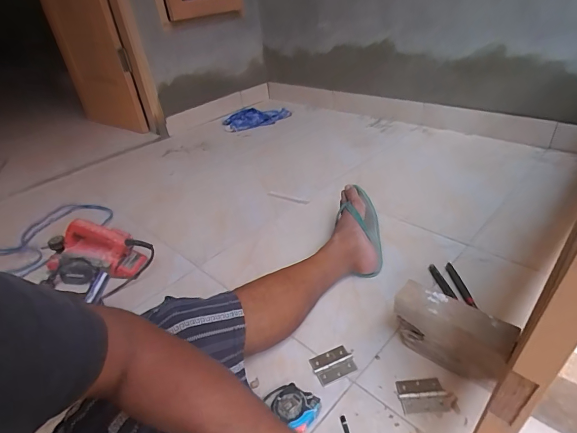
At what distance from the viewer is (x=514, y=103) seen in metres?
1.380

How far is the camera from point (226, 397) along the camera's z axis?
361 mm

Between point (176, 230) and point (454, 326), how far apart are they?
872mm

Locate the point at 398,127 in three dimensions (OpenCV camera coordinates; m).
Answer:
(0.484, -0.391, 1.609)

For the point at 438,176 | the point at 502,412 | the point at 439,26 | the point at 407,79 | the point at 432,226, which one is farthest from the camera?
the point at 407,79

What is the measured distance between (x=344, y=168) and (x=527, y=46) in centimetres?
74.2

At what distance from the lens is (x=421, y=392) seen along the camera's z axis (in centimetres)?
62.8

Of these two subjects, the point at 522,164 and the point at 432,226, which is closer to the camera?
the point at 432,226

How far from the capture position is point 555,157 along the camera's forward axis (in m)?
1.277

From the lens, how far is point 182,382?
35.9cm

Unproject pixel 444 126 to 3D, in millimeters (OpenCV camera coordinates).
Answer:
(677, -391, 1588)

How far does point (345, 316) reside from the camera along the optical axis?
78.6 cm

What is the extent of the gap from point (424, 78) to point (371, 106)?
29.5 cm

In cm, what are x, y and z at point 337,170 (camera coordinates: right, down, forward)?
(17.6, -16.9, 132.7)

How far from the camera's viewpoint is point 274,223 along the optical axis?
1.086m

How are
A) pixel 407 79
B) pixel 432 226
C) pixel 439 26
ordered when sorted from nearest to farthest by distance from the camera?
1. pixel 432 226
2. pixel 439 26
3. pixel 407 79

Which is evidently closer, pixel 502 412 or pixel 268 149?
pixel 502 412

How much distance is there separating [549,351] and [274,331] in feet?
1.450

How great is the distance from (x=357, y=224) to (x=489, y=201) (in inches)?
18.45

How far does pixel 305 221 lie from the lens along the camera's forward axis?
3.526 feet

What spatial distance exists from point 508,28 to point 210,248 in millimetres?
1237

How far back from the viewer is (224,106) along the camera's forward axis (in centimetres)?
202.3

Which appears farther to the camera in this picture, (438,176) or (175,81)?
(175,81)
